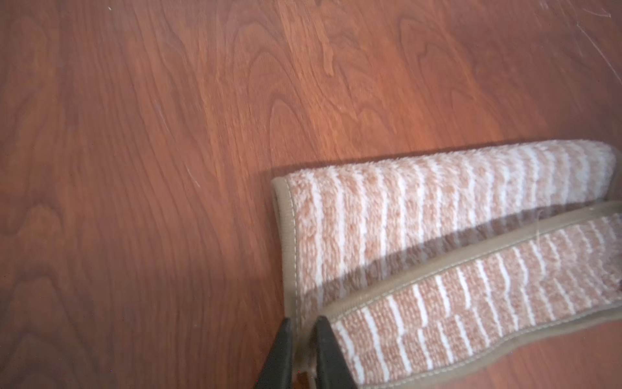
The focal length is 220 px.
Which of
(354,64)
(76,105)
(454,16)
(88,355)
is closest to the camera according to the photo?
(88,355)

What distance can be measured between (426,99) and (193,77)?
0.166m

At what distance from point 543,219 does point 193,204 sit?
22.9 centimetres

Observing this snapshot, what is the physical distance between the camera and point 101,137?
0.121 metres

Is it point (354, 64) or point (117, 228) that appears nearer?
point (117, 228)

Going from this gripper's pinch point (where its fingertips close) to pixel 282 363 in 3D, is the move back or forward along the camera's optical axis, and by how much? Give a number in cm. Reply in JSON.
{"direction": "back", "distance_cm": 2.9}

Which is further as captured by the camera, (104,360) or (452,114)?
(452,114)

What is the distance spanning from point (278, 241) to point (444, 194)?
0.112 meters

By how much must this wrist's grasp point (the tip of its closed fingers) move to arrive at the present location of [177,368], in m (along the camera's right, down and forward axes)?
(-0.060, 0.024, 0.006)

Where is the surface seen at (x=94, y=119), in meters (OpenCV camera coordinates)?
(-0.120, -0.041, 0.122)

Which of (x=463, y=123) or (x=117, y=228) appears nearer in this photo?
(x=117, y=228)

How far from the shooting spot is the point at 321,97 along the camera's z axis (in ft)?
0.496

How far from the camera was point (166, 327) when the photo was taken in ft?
0.343

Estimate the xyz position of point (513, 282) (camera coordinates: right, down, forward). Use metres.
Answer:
(0.121, 0.046, 0.127)

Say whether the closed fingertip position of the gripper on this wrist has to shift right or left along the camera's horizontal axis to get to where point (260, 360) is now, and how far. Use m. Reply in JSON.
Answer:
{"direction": "left", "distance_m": 0.023}

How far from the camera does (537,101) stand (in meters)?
0.186

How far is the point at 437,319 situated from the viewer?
0.373 ft

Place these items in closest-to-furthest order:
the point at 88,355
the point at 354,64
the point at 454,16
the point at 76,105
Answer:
the point at 88,355, the point at 76,105, the point at 354,64, the point at 454,16

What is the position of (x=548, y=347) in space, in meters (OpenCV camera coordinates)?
(0.148, 0.086, 0.133)

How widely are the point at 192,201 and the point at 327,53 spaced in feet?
0.444

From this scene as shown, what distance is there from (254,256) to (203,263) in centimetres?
2.6

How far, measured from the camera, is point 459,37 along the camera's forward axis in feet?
0.624

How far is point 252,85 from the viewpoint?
0.145 m

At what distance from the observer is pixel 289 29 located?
0.528 feet

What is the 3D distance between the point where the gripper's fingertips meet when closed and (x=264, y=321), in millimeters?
29

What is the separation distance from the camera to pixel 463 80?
0.178 meters

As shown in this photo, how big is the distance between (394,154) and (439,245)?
0.060 metres
